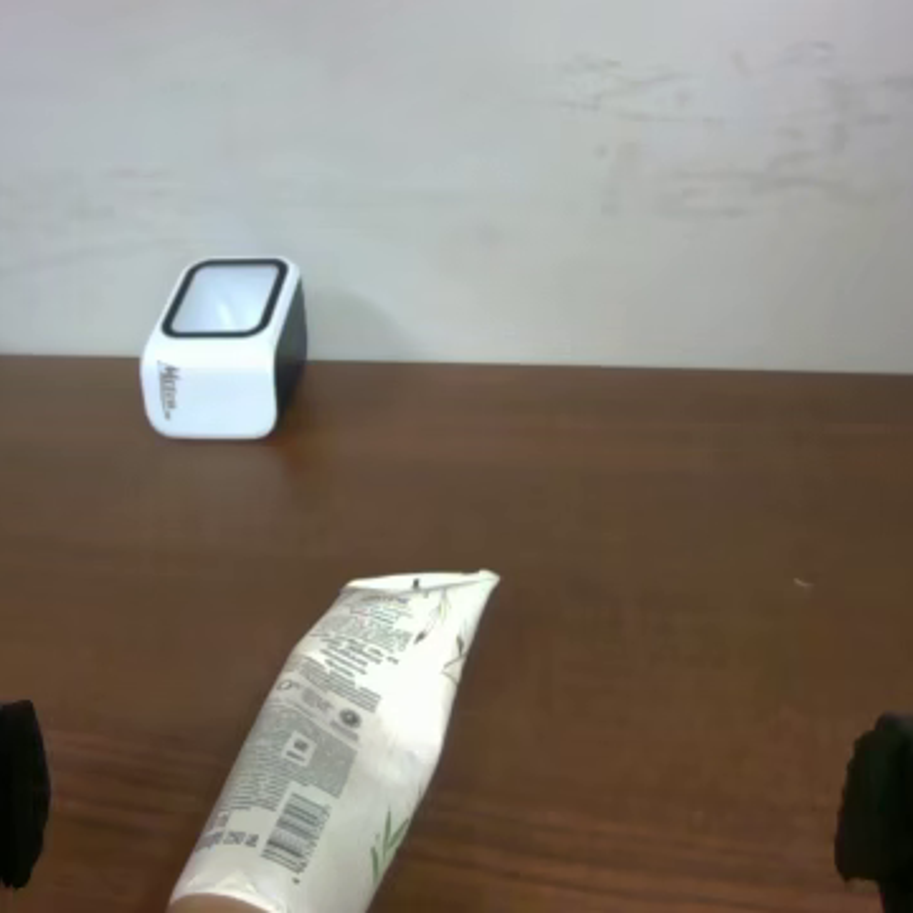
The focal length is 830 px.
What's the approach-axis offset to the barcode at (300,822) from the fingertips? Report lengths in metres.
0.100 m
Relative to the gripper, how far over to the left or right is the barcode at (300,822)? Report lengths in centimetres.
3.8 cm to the left
